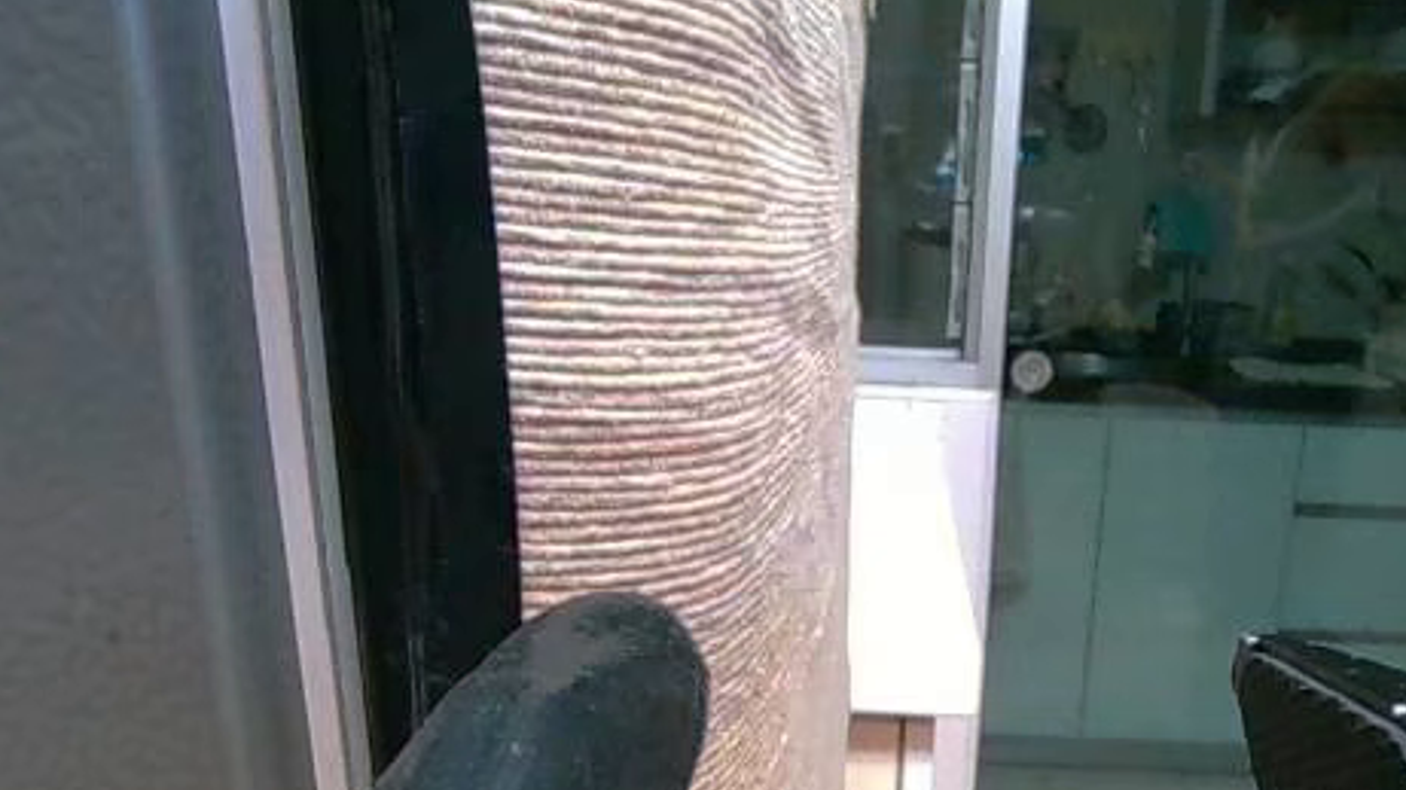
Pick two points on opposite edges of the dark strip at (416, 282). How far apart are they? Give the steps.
Actual size ~ 1.5 cm
Opposite edges: (320, 292), (496, 274)
Size in pixels = sqrt((496 - 320)**2 + (292 - 274)**2) = 177 px
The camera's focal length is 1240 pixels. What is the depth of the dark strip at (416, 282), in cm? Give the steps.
Depth = focal length * actual size / size in pixels = 1240 * 1.5 / 177 = 10.5 cm
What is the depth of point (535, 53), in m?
0.098
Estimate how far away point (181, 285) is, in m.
0.102
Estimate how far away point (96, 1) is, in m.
0.094
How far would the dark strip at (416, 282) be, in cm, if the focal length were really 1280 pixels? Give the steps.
Depth = focal length * actual size / size in pixels = 1280 * 1.5 / 177 = 10.8 cm
